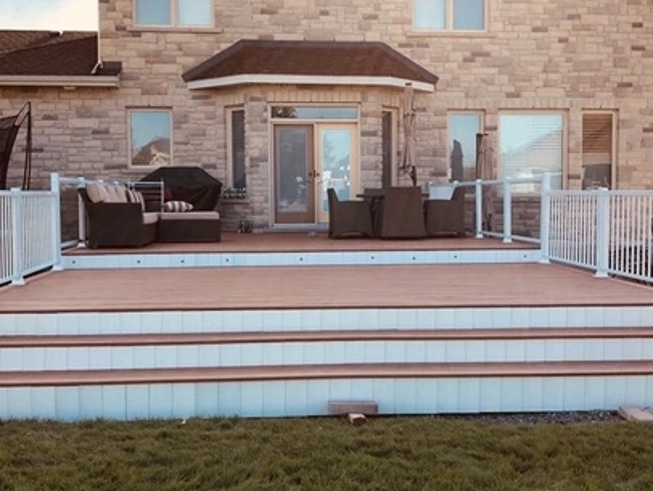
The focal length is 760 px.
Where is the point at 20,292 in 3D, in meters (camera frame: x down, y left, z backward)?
(0.40, 2.65, -6.68)

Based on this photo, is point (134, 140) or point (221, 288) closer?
point (221, 288)

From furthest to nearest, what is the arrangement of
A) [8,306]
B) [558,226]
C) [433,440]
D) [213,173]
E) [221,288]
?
1. [213,173]
2. [558,226]
3. [221,288]
4. [8,306]
5. [433,440]

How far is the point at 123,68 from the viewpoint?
13.4 metres

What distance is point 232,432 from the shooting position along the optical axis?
455 centimetres

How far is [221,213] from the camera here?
13.4 m

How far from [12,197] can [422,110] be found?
843 cm

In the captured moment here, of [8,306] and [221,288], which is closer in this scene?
[8,306]

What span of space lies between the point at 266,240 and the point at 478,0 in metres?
6.46

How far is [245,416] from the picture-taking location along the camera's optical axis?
16.5 ft

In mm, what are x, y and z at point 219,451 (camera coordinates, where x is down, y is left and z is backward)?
(1116, 578, -4159)

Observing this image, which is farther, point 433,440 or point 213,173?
point 213,173

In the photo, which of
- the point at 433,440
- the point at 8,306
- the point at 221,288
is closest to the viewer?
the point at 433,440

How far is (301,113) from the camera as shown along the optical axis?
13.0 m

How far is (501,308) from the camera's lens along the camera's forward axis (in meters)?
5.91

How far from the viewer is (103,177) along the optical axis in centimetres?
1342

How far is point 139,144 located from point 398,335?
9281mm

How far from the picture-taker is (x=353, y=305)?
5.93 meters

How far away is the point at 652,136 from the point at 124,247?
9.86 metres

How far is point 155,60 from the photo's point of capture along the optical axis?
1353cm

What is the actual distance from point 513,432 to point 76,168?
35.4 feet

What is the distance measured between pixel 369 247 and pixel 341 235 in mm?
1603

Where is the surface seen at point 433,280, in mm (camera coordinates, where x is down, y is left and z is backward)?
(348, -1053, -7491)
